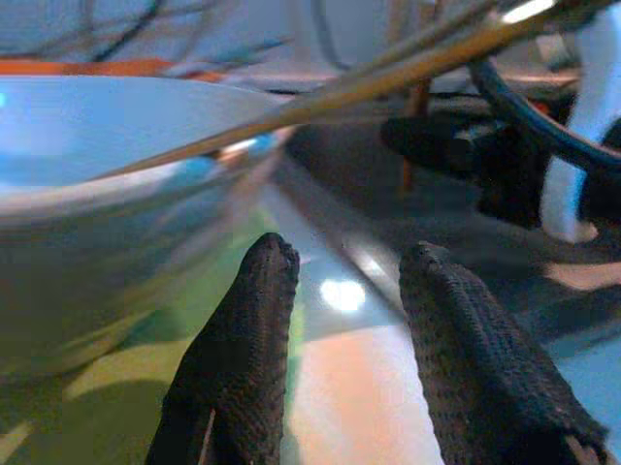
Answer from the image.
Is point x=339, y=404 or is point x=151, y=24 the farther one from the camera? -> Point x=151, y=24.
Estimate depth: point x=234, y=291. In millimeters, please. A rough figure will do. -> 73 mm.
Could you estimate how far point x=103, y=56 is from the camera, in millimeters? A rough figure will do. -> 412 mm.
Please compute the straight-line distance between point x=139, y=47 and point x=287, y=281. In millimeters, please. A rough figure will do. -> 447 mm.
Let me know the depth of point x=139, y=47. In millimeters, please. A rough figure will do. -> 423 mm.
